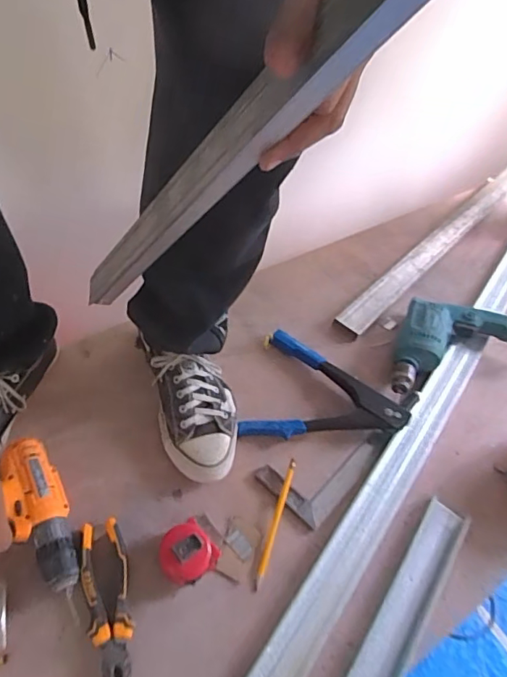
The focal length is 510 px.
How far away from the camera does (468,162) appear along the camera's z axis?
174.7 centimetres

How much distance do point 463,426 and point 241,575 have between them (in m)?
0.443

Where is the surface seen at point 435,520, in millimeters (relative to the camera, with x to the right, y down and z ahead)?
(235, 238, 697)

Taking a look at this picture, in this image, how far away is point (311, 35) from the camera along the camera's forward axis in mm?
311

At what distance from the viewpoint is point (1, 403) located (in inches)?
25.15

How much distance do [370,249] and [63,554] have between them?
0.817m

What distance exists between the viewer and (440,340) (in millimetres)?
875

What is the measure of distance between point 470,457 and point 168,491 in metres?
0.439

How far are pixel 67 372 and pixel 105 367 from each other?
58 mm

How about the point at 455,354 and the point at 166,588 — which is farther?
the point at 455,354

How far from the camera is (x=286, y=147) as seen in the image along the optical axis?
1.194 ft

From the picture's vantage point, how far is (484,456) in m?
0.778

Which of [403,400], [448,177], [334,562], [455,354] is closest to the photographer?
[334,562]

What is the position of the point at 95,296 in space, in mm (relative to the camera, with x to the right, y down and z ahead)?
(-203, -53, 628)

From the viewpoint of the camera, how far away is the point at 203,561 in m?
0.582

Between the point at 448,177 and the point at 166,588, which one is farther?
the point at 448,177

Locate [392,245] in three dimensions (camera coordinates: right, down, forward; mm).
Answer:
(284, -194, 1094)

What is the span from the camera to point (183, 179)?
44.6 cm

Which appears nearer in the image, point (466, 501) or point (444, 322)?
point (466, 501)

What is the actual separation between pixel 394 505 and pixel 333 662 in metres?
0.204

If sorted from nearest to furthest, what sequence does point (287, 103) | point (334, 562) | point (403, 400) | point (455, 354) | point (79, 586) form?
point (287, 103), point (79, 586), point (334, 562), point (403, 400), point (455, 354)

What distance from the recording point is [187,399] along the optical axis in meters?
0.696

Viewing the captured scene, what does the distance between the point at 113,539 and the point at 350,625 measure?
29.1 centimetres
